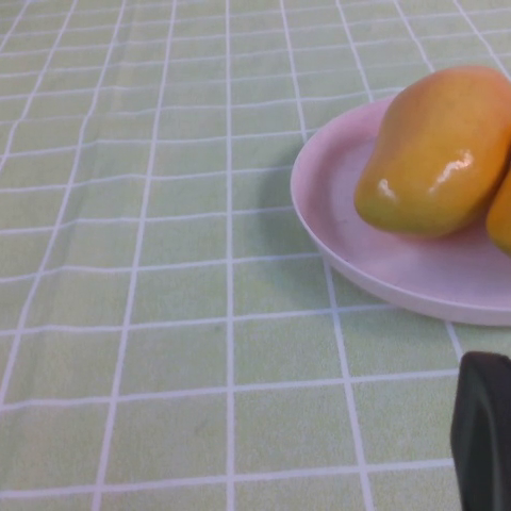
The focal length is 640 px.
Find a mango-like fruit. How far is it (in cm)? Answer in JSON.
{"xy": [434, 169], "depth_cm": 28.4}
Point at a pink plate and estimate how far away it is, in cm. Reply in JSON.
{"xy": [456, 279], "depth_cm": 29.5}
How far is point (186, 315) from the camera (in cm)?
29.3
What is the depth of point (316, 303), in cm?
29.2
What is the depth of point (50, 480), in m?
0.236
